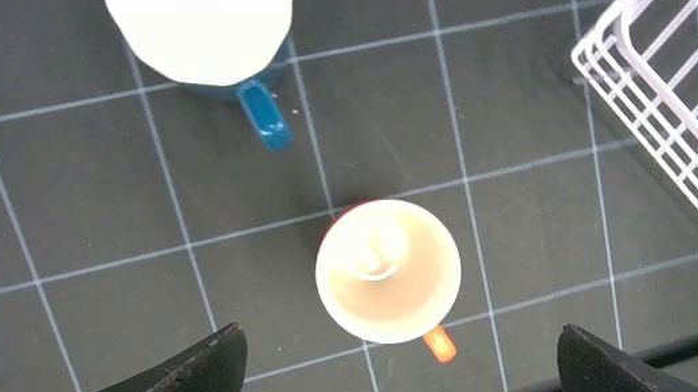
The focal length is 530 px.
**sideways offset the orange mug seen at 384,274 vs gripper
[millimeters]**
left 16 millimeters

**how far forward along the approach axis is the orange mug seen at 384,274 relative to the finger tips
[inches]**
6.5 inches

